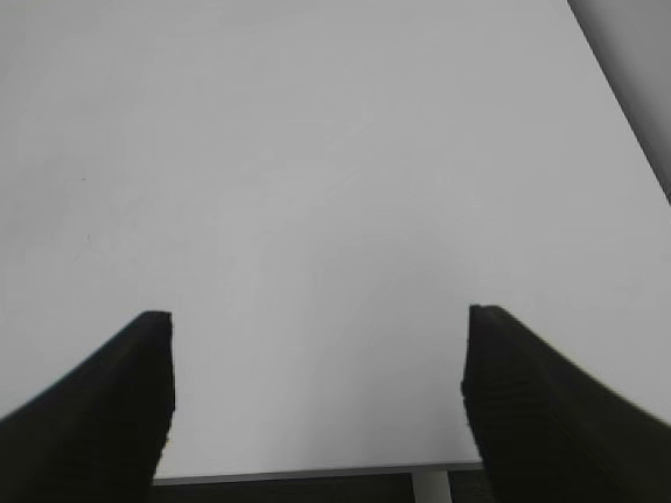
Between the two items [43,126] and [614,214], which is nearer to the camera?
[614,214]

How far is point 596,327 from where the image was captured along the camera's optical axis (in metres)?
0.364

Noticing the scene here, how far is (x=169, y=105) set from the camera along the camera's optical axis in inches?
19.05

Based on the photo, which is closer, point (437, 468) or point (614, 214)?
point (437, 468)

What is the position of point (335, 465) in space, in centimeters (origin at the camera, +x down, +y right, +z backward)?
(11.8, 0.0, -32.4)

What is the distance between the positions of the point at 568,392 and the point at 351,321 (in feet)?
0.936

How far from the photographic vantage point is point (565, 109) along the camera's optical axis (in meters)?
0.466

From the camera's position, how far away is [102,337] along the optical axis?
36.6 cm

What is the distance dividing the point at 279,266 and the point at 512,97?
24.6cm

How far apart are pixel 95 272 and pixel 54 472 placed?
0.348 metres

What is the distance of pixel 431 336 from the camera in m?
0.362

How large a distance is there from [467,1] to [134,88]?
1.057 feet

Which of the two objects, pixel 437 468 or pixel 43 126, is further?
pixel 43 126

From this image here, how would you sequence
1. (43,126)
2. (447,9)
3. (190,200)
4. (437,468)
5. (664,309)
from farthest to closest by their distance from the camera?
(447,9), (43,126), (190,200), (664,309), (437,468)

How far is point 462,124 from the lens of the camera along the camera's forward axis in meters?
0.459

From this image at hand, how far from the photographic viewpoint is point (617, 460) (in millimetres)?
69

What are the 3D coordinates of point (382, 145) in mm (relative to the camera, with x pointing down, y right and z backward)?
(-84, 37, -450)

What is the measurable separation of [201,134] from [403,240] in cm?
19.0

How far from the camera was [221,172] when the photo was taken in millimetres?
439

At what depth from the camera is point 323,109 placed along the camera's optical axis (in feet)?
1.555

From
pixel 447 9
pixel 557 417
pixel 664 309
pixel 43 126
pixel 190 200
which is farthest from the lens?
pixel 447 9

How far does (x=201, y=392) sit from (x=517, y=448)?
0.278 meters

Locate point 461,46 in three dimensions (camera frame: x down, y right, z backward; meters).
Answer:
(-0.185, 0.113, -0.513)
